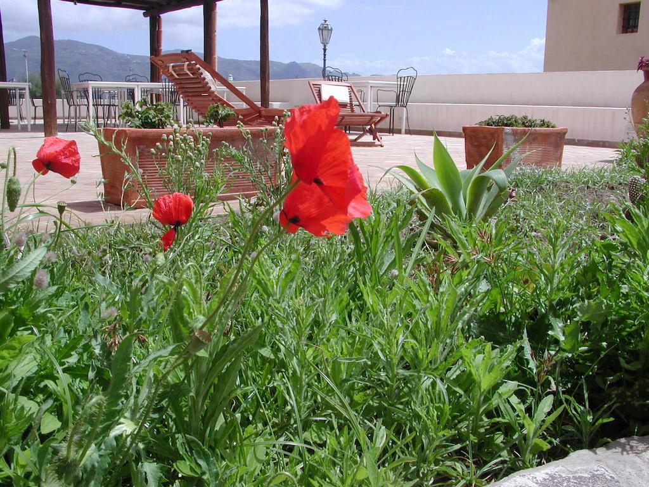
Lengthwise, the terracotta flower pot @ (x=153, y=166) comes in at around 85 cm.
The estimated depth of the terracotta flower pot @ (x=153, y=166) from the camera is 461 cm.
